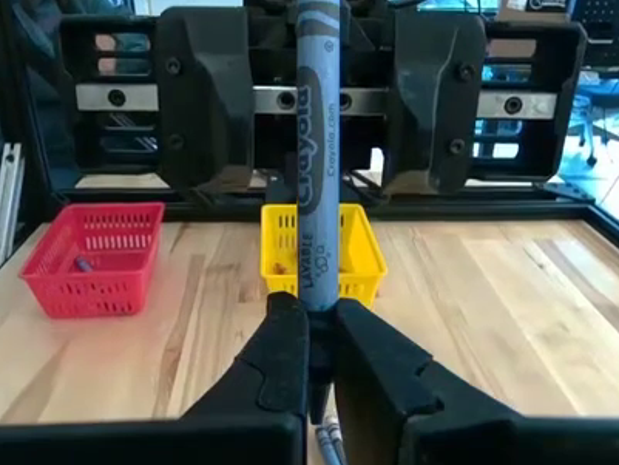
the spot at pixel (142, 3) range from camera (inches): 109.0
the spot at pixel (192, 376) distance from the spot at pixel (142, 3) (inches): 113.4
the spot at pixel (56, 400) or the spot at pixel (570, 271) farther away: spot at pixel (570, 271)
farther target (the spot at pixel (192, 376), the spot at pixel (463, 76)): spot at pixel (192, 376)
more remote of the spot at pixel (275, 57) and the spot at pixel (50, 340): spot at pixel (50, 340)
